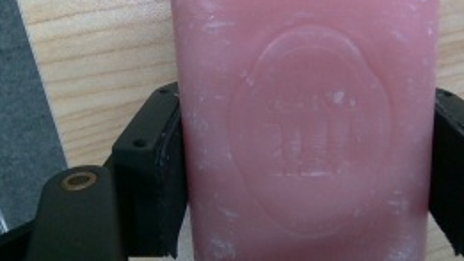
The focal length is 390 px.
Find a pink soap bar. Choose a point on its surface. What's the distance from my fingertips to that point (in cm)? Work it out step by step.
Where the fingertips would meet: pixel (295, 111), depth ≈ 11.2 cm
Pink soap bar: pixel (304, 6), depth ≈ 6.3 cm
Forward = object depth - fingertip depth = 6.3 - 11.2 = -4.9 cm
Right of the fingertips ≈ -0.3 cm
Down from the fingertips ≈ -1.8 cm
Total distance = sqrt(forward^2 + right^2 + down^2) = sqrt((-4.9)^2 + (-0.3)^2 + (-1.8)^2) = 5.2 cm
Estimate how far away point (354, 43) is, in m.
0.06
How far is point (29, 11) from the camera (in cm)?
10.0
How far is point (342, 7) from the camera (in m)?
0.06
